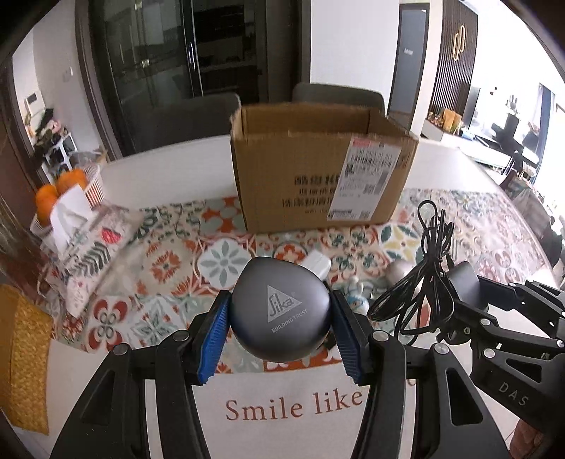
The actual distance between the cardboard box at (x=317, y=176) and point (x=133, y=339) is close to 12.5 inches.
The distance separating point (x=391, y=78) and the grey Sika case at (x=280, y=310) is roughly 67.0 inches.
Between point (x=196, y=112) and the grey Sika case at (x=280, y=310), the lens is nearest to the grey Sika case at (x=280, y=310).
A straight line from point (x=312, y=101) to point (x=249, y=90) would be 100.5 inches long.
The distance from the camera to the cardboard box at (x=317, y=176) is 9.6 inches.
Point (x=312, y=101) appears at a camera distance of 26.6 inches.
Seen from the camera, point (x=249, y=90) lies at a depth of 100.8 inches.
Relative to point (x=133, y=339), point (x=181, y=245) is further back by 3.9 inches.
